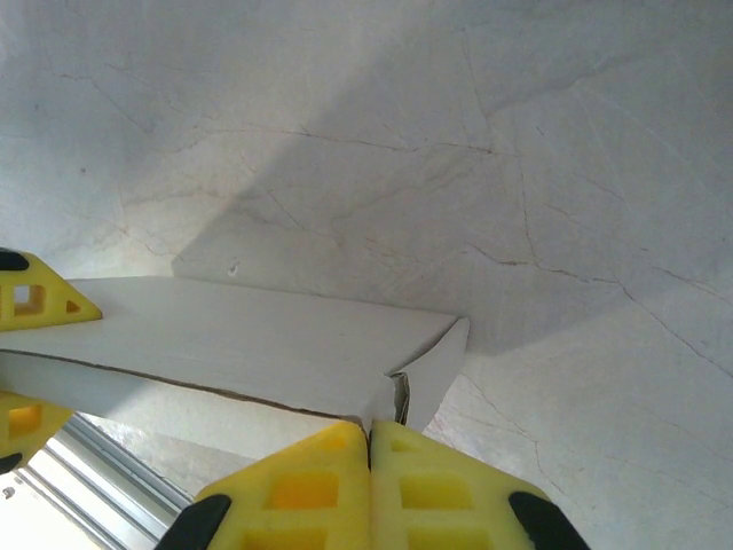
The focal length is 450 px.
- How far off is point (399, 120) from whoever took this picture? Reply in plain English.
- Estimated at 22.5 centimetres.
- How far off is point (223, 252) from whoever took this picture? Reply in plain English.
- Estimated at 27.3 centimetres.
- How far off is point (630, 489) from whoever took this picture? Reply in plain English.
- Estimated at 20.8 centimetres.
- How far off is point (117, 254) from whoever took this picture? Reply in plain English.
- Estimated at 30.5 centimetres.
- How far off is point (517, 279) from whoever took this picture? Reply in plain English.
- Estimated at 21.5 centimetres.
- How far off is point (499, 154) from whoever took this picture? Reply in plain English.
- Estimated at 21.1 centimetres.
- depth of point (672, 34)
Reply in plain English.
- That's 18.1 centimetres.
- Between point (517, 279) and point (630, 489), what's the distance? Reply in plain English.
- That's roughly 11.1 centimetres.
